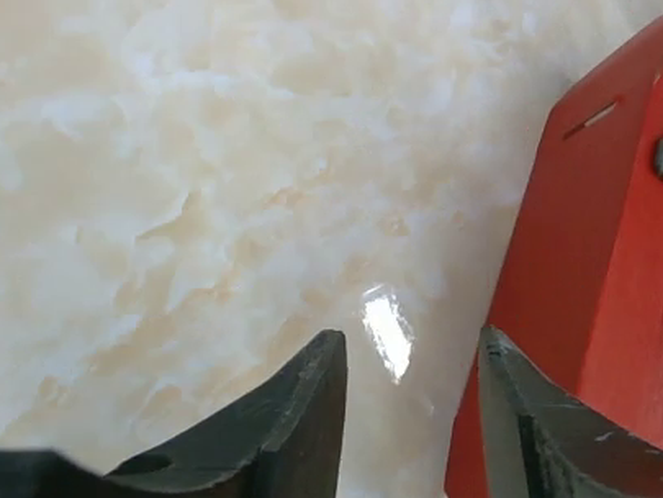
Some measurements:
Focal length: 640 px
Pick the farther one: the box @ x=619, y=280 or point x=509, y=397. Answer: the box @ x=619, y=280
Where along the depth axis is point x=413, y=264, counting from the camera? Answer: 26.1 cm
